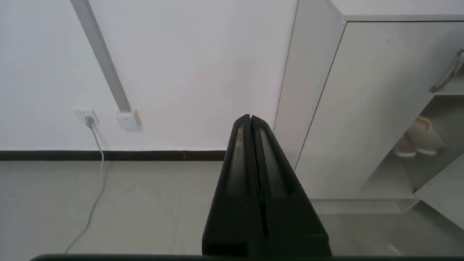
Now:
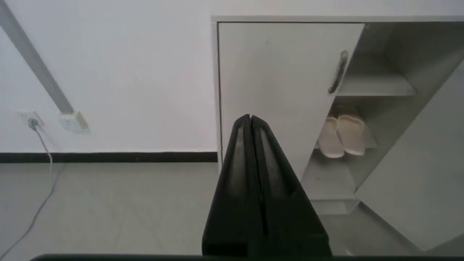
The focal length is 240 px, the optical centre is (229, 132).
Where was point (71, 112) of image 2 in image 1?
[129, 110]
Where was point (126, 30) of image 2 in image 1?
[201, 29]
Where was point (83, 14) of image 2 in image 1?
[161, 14]
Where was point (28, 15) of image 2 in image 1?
[108, 15]
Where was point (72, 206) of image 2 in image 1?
[126, 204]
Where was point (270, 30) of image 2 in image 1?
[397, 30]
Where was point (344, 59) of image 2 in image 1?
[461, 57]
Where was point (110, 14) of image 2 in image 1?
[188, 13]
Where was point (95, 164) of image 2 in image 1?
[143, 163]
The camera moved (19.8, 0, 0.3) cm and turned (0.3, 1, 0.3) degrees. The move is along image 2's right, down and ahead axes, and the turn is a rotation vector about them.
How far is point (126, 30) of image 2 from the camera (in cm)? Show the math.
In image 1: (201, 29)
Lens distortion: small
Corrected for the turn = (201, 29) rotated by (-0.3, -1, -0.3) degrees = (196, 30)
Disparity in x = 196 − 126 = 70 px
Pixels from centre = 196 − 229 = -33 px
Depth = (focal length × move right − pixels from centre × move ahead) ÷ disparity = (240 × 19.8 − (-33) × 0.3) ÷ 70 = (4752 − (-9.9)) ÷ 70 = 4761.9 ÷ 70 = 68.0 cm
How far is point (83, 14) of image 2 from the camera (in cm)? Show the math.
In image 1: (161, 14)
Lens distortion: small
Corrected for the turn = (161, 14) rotated by (-0.3, -1, -0.3) degrees = (156, 15)
Disparity in x = 156 − 83 = 73 px
Pixels from centre = 156 − 229 = -73 px
Depth = (focal length × move right − pixels from centre × move ahead) ÷ disparity = (240 × 19.8 − (-73) × 0.3) ÷ 73 = (4752 − (-21.9)) ÷ 73 = 4773.9 ÷ 73 = 65.4 cm
